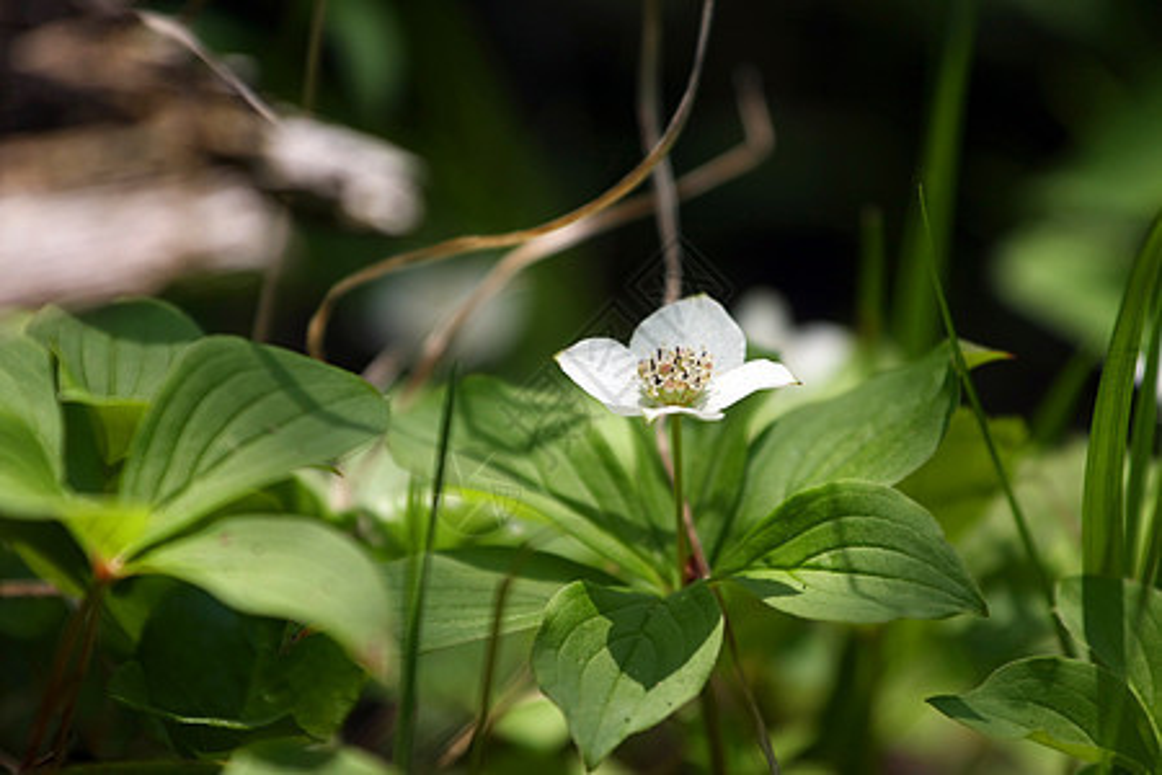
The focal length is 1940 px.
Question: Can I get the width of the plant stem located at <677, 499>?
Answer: About 1 mm

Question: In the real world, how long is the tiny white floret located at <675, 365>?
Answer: About 26 mm

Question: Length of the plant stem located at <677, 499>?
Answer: About 19 mm

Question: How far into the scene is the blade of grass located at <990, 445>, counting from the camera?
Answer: About 224 mm

